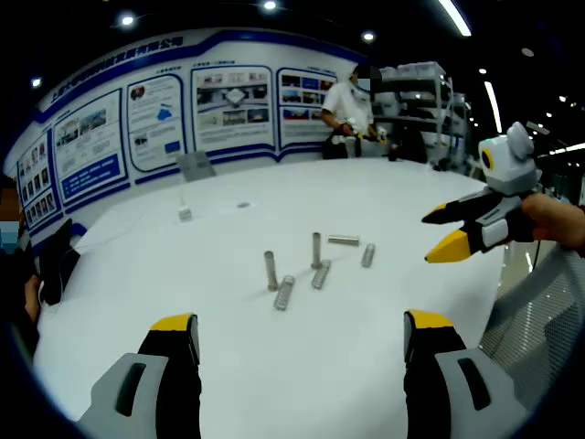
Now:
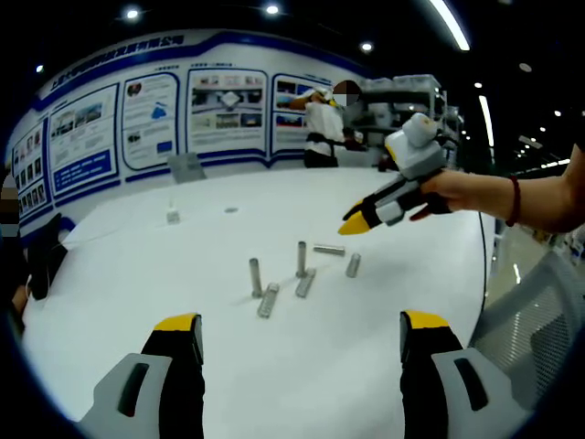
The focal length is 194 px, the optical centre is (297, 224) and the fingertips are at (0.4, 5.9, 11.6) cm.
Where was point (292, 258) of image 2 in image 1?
[307, 249]
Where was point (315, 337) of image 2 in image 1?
[331, 328]
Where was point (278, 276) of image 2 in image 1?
[293, 268]
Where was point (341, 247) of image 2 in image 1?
[355, 237]
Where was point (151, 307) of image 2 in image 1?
[163, 306]
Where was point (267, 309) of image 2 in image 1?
[283, 301]
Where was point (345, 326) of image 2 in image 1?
[360, 317]
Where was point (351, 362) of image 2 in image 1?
[366, 355]
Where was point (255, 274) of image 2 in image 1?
[270, 267]
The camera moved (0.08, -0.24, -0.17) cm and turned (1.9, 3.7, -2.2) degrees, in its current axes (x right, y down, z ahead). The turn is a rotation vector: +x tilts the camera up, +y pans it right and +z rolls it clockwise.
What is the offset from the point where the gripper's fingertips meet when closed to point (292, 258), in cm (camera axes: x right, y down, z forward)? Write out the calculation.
Same point in image 1: (307, 249)
Lens distortion: small
Without the rotation = (307, 249) rotated by (-1.9, -3.7, 2.2) degrees = (293, 256)
Shift in y = 256 − 258 = -2 px, too small to triangulate
Estimated depth ≈ 33.8 cm
Right of the camera = (x − centre x) × depth ÷ focal length = (292 − 297) × 33.8 ÷ 194 = -0.9 cm
Down from the camera = (y − centre y) × depth ÷ focal length = (258 − 224) × 33.8 ÷ 194 = 5.9 cm
Offset = (right, down, depth) − fingertips = (-0.9, 5.9, 33.8) − (0.4, 5.9, 11.6) = (-1.3, 0.0, 22.2) cm
Between the fingers? no
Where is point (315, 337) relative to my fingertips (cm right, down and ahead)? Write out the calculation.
Same point in image 1: (331, 328)
Lens distortion: too large to triangulate
Estimated depth ≈ 19.2 cm
Right of the camera ≈ 2.1 cm
Down from the camera ≈ 12.7 cm
Offset = (right, down, depth) − fingertips = (2.1, 12.7, 19.2) − (0.4, 5.9, 11.6) = (1.7, 6.8, 7.6) cm
Between the fingers? no
